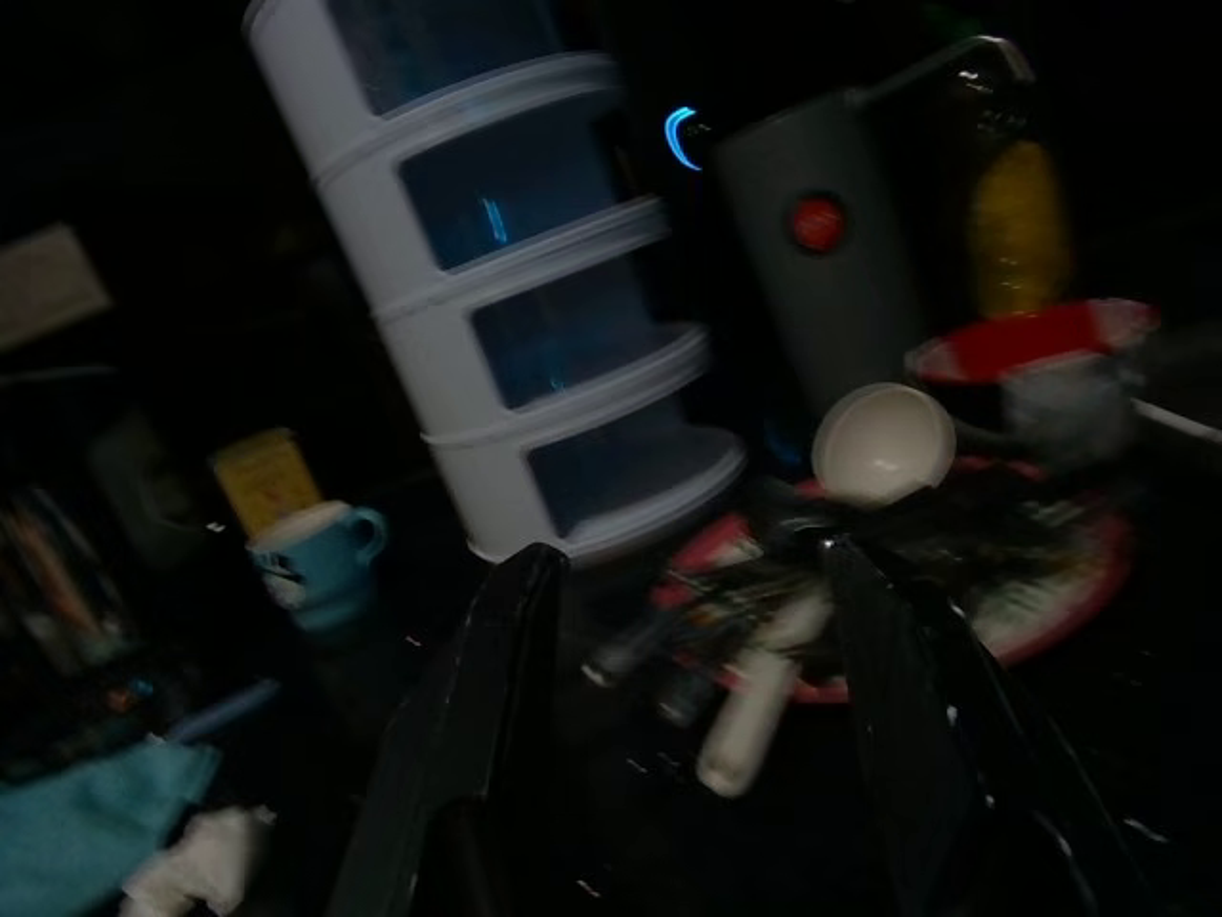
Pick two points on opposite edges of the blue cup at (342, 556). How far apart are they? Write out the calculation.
Physical span ≈ 10.1 cm
Edges: (269, 593), (385, 535)
Span in pixels = √((385 - 269)² + (593 - 535)²) = 130 px
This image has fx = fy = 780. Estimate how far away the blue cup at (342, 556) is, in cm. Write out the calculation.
Depth = focal length × physical span / span in pixels = 780 × 10.1 / 130 = 60.6 cm
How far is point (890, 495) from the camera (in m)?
0.417
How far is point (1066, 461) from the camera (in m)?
0.410
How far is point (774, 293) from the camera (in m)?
0.633
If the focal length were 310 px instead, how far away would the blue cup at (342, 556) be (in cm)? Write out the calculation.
Depth = focal length × physical span / span in pixels = 310 × 10.1 / 130 = 24.1 cm
